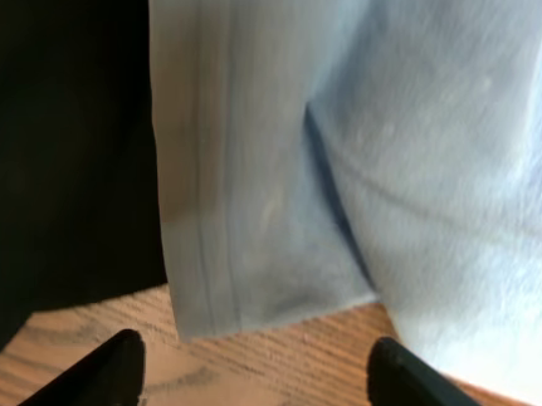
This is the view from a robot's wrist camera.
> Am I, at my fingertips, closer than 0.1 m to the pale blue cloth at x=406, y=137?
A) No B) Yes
B)
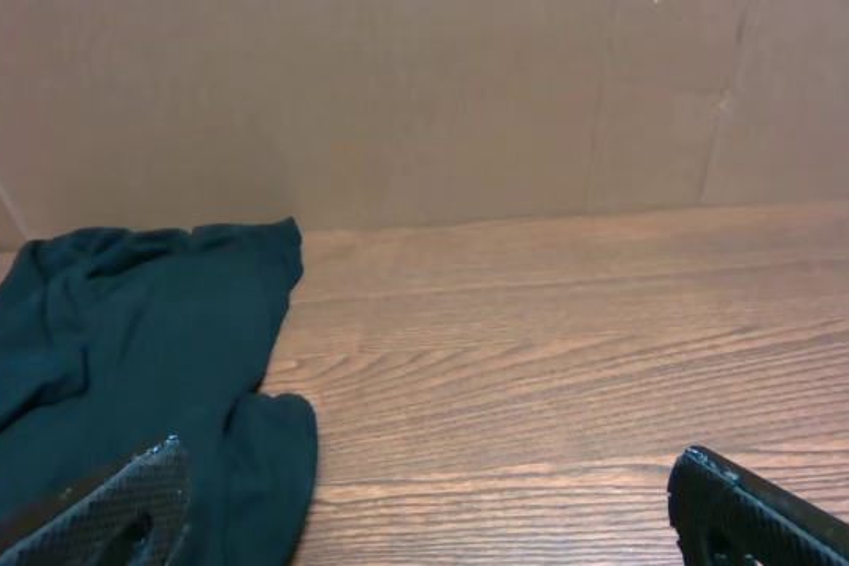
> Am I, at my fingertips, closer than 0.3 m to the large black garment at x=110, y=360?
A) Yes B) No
B)
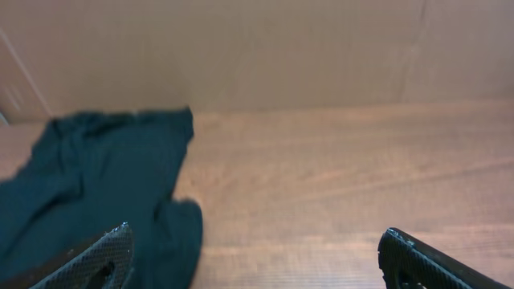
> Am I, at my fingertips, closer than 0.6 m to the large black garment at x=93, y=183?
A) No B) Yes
B)
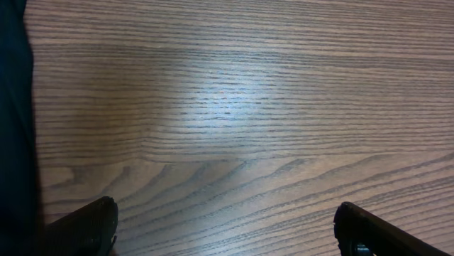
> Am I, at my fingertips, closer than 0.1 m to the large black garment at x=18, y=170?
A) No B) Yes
A)
